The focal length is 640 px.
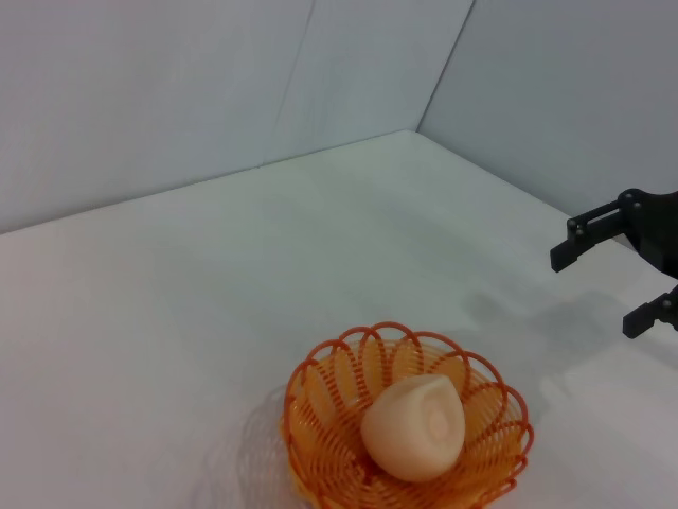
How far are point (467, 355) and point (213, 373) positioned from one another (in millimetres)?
172

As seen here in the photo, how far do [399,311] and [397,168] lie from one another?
0.33 meters

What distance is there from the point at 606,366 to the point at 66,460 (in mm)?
470

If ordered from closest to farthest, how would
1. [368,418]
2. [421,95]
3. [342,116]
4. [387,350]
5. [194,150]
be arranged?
[368,418] < [387,350] < [194,150] < [342,116] < [421,95]

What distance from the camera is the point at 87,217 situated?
50.7 centimetres

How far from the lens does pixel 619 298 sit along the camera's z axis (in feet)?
2.41

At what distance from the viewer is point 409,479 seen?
36.6cm

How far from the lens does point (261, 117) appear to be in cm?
63.1

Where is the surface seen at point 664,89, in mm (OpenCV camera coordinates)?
(408, -206, 800)

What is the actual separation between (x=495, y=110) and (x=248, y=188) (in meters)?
0.44

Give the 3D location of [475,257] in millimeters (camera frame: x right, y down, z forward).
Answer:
(154, 0, 694)

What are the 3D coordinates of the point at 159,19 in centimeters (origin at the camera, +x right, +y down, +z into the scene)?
(-12.0, -16.6, 45.4)

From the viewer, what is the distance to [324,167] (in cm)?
75.4

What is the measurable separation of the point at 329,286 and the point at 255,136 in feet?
0.62

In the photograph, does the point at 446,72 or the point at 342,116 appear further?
the point at 446,72

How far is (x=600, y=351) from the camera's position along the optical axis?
2.024ft

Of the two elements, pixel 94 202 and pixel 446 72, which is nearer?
pixel 94 202

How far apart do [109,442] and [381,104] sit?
59.8 cm

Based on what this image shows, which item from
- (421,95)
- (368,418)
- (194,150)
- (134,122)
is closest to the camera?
(368,418)

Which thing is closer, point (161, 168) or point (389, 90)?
point (161, 168)

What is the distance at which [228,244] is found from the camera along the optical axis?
1.789 ft

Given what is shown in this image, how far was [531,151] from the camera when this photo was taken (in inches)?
35.75

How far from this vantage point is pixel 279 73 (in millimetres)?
609
